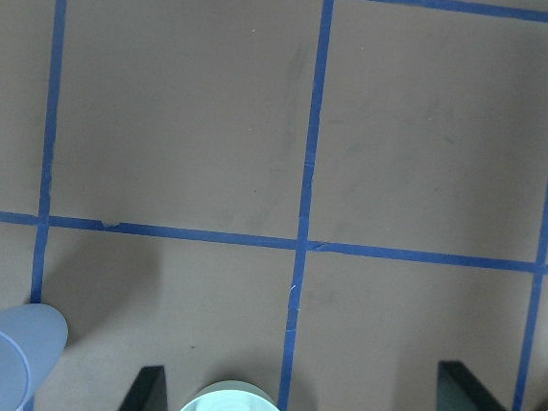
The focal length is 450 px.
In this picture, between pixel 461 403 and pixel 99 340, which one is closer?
pixel 461 403

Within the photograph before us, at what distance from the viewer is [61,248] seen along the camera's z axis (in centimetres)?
41.8

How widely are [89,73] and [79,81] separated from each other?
0.040ft

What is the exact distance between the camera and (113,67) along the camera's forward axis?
411mm

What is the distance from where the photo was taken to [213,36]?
0.414 metres

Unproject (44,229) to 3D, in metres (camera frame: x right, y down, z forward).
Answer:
(-0.216, 0.022, 0.416)

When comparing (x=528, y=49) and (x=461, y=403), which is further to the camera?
(x=528, y=49)

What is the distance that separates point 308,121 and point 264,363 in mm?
237

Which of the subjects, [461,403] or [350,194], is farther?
[350,194]

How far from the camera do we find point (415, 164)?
430 mm

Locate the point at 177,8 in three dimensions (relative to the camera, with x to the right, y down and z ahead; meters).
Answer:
(-0.089, -0.181, 0.411)

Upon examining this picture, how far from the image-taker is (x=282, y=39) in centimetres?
41.7

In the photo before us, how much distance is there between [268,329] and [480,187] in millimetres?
247

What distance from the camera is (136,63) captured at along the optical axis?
0.412 metres

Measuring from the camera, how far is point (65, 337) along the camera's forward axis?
412 mm

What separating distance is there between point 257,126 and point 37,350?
26.4 centimetres

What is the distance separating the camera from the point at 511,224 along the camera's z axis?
0.438 meters

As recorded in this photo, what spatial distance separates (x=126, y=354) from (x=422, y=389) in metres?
0.294

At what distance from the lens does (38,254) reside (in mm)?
417

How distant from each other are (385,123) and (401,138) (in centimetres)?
2.1

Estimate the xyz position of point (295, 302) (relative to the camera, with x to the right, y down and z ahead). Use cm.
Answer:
(2.0, 9.4, 43.2)
